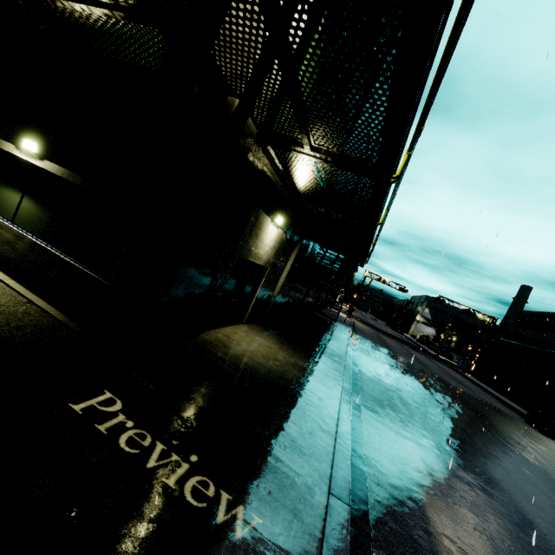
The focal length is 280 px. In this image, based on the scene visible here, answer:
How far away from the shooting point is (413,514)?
15.5 ft

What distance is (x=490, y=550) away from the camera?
15.5ft

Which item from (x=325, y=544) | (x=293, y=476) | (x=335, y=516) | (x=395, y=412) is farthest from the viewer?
(x=395, y=412)

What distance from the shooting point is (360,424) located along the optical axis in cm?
714

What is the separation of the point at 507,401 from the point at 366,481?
31677 millimetres

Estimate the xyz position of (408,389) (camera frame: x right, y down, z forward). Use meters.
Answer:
(6.53, 5.62, 13.89)

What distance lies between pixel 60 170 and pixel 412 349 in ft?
149

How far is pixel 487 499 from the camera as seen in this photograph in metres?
6.43

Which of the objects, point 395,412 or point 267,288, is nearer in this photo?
point 395,412

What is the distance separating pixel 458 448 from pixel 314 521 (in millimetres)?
8085

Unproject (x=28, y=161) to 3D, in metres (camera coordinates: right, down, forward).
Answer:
(-5.70, -2.65, 6.35)

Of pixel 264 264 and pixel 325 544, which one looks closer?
pixel 325 544

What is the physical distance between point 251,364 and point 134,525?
4.83 meters

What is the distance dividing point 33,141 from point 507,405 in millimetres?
36364

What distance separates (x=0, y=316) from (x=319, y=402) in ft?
21.6

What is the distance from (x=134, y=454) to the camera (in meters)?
3.13

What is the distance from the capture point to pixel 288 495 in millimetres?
3553

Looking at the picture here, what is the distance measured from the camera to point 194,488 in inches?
120

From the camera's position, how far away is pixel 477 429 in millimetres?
12344

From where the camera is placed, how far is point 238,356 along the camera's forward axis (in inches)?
289

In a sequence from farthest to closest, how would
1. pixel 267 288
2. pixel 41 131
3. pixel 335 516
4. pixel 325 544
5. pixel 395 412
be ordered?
1. pixel 267 288
2. pixel 395 412
3. pixel 41 131
4. pixel 335 516
5. pixel 325 544

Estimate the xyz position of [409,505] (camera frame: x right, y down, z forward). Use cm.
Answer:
(235, 405, 494)
